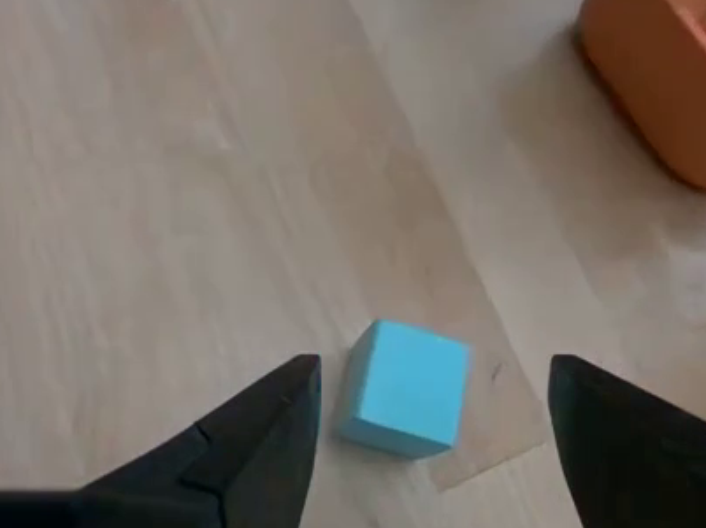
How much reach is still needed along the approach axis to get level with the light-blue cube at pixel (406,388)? about 1.6 in
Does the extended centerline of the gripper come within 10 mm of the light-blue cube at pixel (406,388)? no
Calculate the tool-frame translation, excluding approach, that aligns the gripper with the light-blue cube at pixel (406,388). 0.1 in to the left, 1.1 in down
